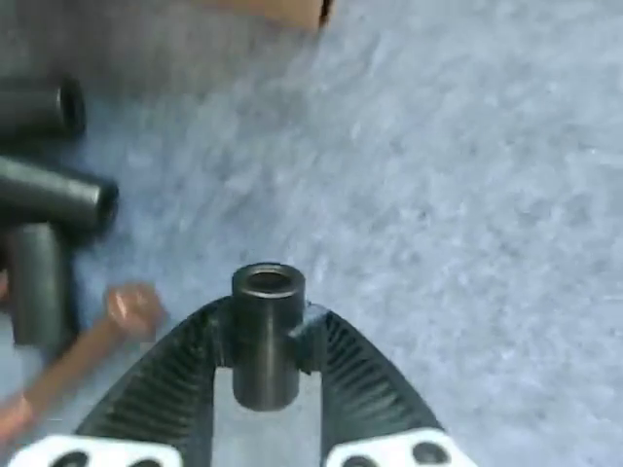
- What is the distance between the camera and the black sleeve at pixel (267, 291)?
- Close to 107 millimeters.
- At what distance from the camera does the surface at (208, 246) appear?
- Somewhere near 147 millimeters.
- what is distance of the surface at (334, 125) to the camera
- The surface at (334, 125) sits about 150 millimeters away.
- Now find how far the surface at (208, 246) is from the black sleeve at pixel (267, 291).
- About 47 millimeters.
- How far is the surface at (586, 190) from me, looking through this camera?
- Maybe 156 millimeters.
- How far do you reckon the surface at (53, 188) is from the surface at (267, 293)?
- Just about 72 millimeters.
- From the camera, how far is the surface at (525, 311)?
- Roughly 153 millimeters from the viewpoint.
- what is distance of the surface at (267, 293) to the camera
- 107 millimeters or so.
